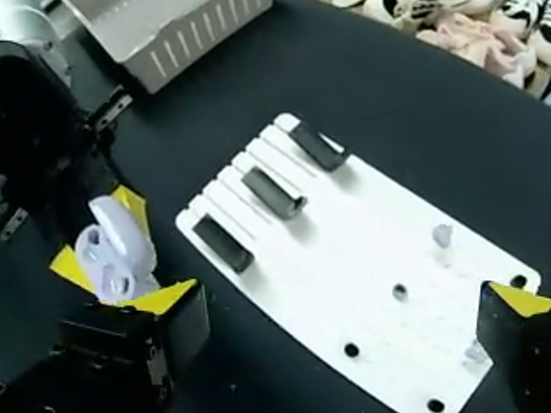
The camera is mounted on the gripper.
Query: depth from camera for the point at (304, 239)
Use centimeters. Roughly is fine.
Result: Approximately 32 centimeters.
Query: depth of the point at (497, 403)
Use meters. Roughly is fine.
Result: Approximately 0.23 meters.
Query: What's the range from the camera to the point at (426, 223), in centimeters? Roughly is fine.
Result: Approximately 30 centimeters.
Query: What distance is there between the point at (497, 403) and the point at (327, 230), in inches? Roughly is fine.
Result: Approximately 8 inches.
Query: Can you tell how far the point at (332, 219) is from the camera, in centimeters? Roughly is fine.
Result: Approximately 32 centimeters.
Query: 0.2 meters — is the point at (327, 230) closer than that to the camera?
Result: No.
